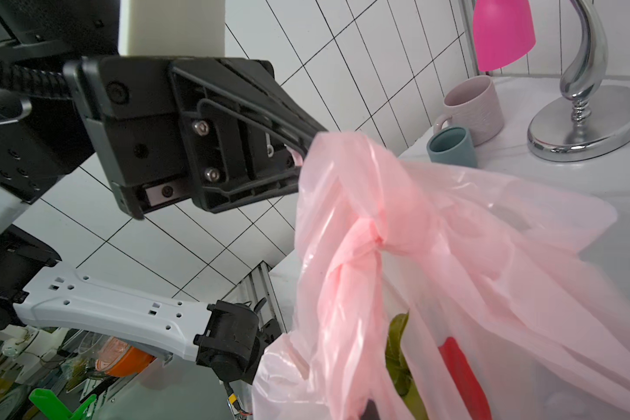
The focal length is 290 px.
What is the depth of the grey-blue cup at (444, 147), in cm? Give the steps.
True span ~ 8.0 cm
Opposite edges: (427, 147), (473, 147)
Apparent span = 473 - 427 = 46 px
Depth = focal length * true span / apparent span = 290 * 8.0 / 46 = 50.4 cm
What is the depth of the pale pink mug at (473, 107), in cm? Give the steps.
True span ~ 11.6 cm
Opposite edges: (444, 99), (503, 117)
Apparent span = sqrt((503 - 444)**2 + (117 - 99)**2) = 62 px
Depth = focal length * true span / apparent span = 290 * 11.6 / 62 = 54.3 cm
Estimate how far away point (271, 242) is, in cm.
71.2
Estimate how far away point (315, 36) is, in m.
0.561
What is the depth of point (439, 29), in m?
0.671
